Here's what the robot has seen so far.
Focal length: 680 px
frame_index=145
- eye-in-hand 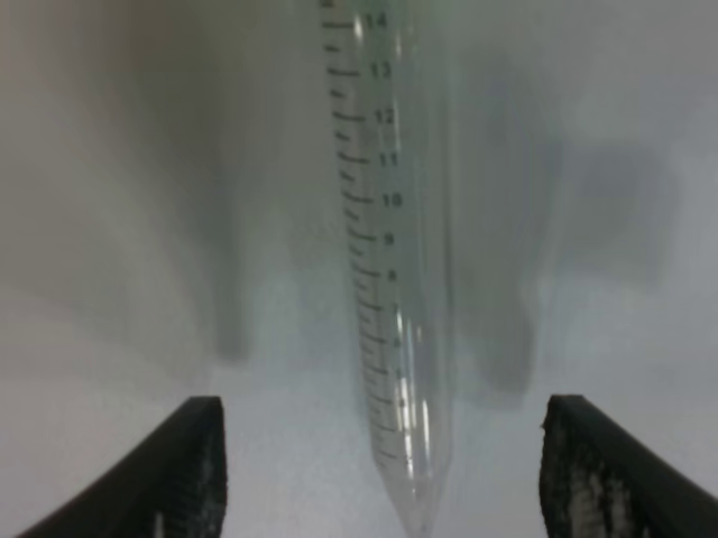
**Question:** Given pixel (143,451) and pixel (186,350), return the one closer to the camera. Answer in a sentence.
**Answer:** I'd say pixel (143,451).

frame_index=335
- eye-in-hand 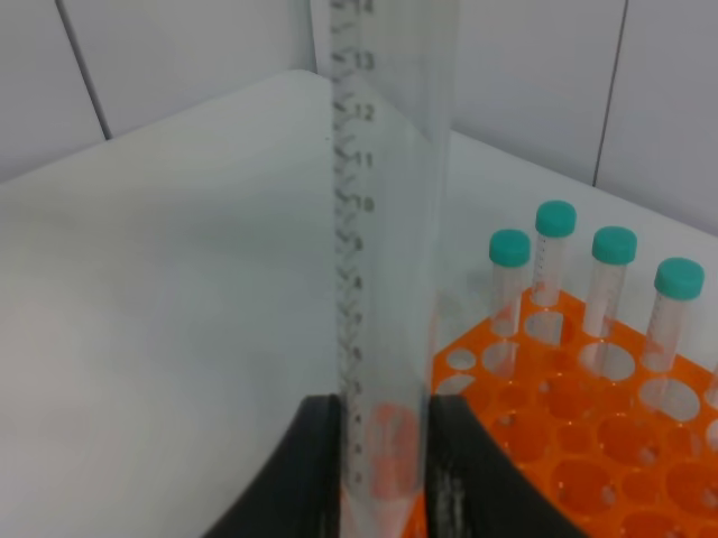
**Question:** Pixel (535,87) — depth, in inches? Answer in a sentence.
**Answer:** That's 22.6 inches.

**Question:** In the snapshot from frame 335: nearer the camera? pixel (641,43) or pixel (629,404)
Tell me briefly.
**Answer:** Pixel (629,404), by the look of it.

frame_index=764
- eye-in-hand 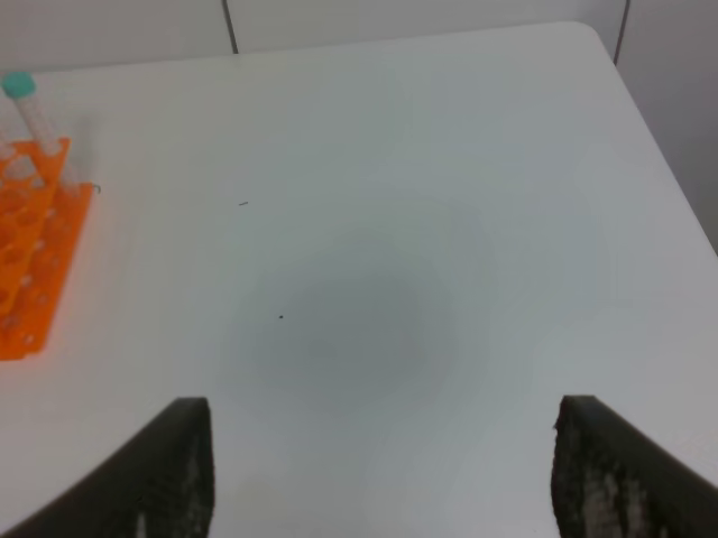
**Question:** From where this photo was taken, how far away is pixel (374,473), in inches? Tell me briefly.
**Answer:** Maybe 15.4 inches.

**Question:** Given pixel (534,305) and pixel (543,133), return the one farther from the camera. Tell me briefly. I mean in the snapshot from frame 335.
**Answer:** Farther: pixel (543,133)

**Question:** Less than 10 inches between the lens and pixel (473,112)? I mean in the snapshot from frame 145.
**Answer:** yep

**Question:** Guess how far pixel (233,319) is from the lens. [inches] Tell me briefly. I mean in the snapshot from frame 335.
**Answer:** 18.9 inches from the camera.

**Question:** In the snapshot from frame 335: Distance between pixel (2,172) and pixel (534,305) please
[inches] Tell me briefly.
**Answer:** Best guess: 19.9 inches.

